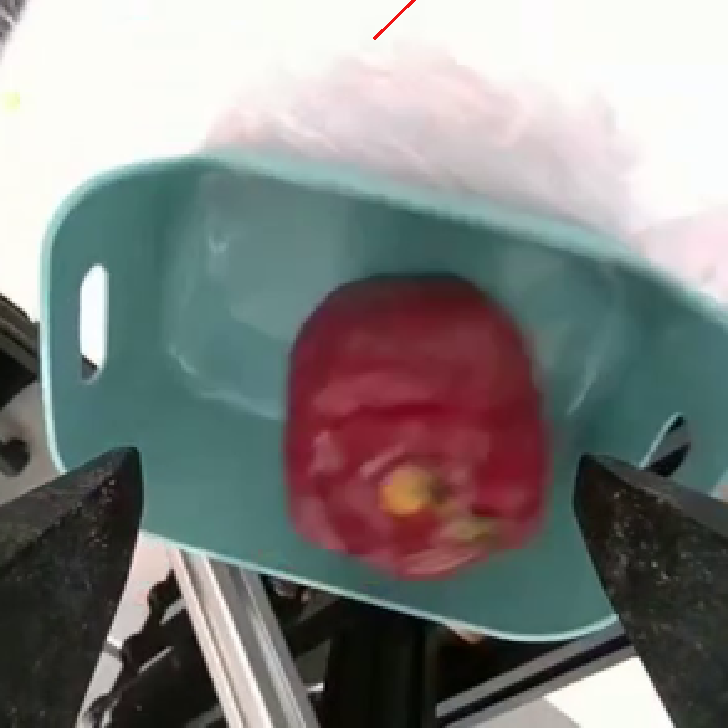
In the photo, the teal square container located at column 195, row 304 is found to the left of the gripper.
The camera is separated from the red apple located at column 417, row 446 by 15.4 cm.
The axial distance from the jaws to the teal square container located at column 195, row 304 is 11.9 cm.
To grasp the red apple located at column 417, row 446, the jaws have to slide right.
